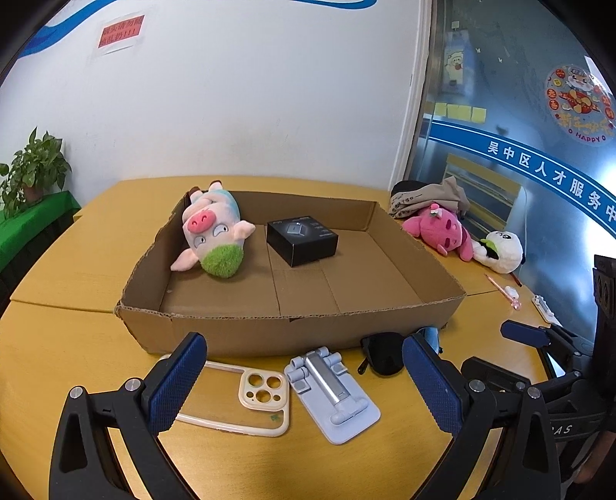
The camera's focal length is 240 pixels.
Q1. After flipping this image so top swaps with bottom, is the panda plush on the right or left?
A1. right

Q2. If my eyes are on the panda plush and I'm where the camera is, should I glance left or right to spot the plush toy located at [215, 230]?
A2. left

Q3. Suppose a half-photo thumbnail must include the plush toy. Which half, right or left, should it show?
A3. left

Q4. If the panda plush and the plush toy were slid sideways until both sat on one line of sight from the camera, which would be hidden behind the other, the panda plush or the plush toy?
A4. the panda plush

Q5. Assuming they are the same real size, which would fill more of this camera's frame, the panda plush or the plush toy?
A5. the plush toy

